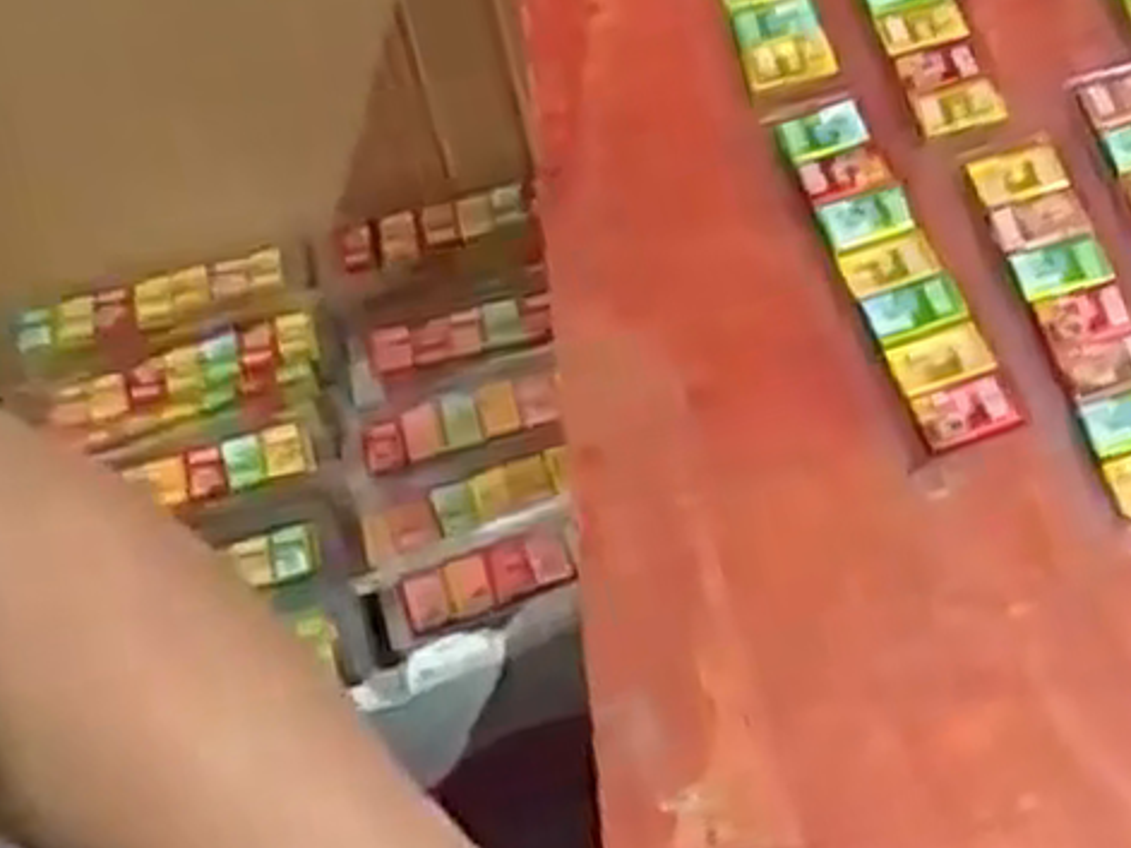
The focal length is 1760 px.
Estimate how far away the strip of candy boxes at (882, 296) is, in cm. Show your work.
Opposite edges: (806, 104), (985, 443)
Real span ~ 10.2 cm
Apparent span = sqrt((985 - 806)**2 + (443 - 104)**2) = 383 px
Distance from the camera = focal length * real span / apparent span = 1760 * 10.2 / 383 = 46.9 cm
